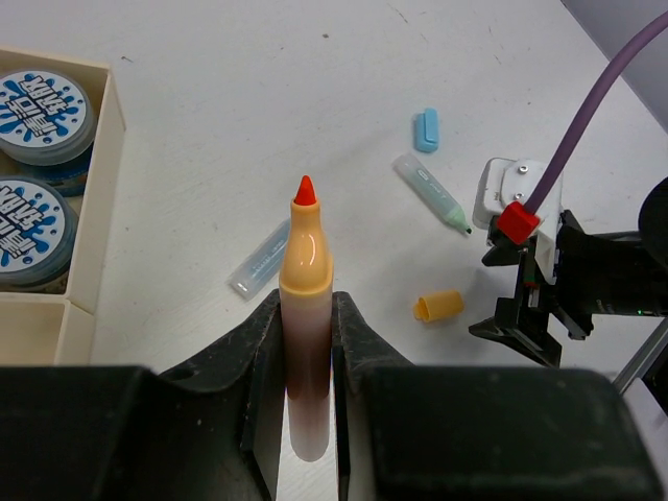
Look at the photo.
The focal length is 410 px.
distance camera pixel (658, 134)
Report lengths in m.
The depth is 0.567 m.
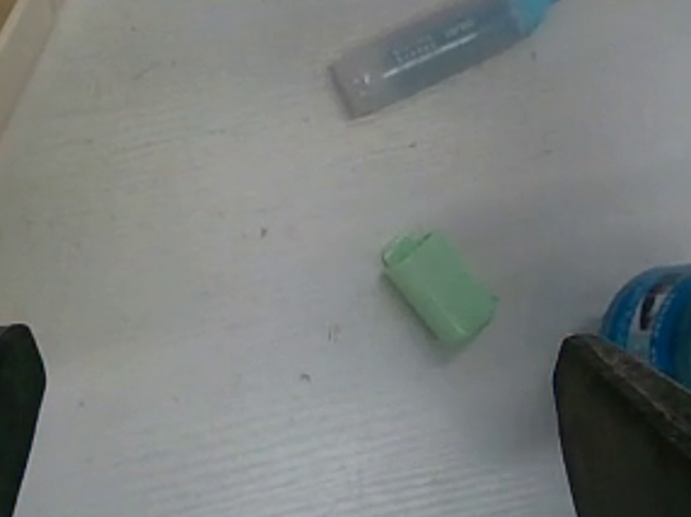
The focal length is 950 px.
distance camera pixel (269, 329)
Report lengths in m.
The depth is 0.348 m.
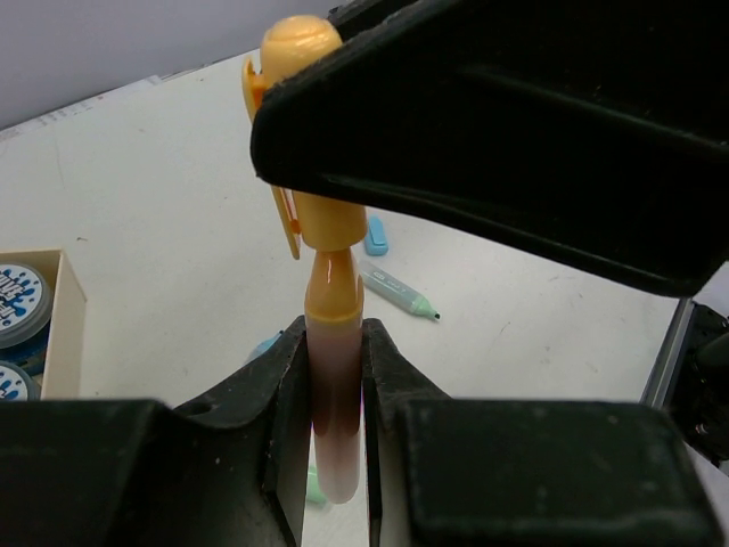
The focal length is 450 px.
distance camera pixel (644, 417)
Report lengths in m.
The depth is 0.035 m.
